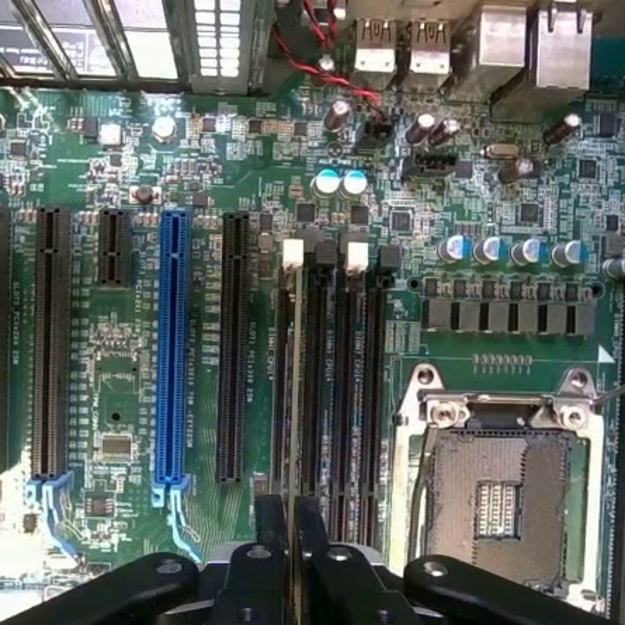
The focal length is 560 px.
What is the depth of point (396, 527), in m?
0.193
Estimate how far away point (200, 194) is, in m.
0.189
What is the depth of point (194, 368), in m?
0.191
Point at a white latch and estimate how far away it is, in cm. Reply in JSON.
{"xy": [291, 253], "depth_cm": 17.4}
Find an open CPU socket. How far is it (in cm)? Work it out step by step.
Position in the image: (506, 492)
Opposite edges: (393, 476), (602, 489)
Apparent size = √((602 − 393)² + (489 − 476)²) = 209 px
Actual size ≈ 7.6 cm
Distance = focal length × actual size / apparent size = 560 × 7.6 / 209 = 20.4 cm
